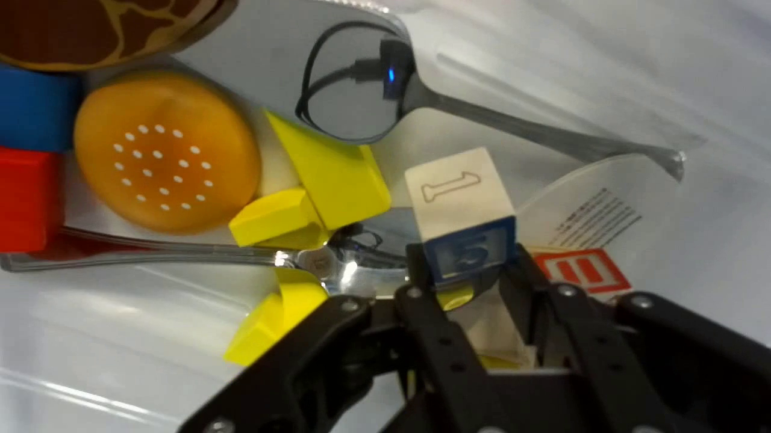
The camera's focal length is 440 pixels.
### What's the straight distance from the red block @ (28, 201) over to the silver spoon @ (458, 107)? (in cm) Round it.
It comes to 18 cm.

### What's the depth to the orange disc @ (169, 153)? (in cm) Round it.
The orange disc @ (169, 153) sits about 17 cm away.

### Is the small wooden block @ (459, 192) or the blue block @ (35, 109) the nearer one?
The small wooden block, it seems.

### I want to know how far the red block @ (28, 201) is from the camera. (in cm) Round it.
The red block @ (28, 201) sits about 18 cm away.

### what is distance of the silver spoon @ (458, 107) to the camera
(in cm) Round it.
Approximately 18 cm.

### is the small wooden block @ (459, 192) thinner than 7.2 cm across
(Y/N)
Y

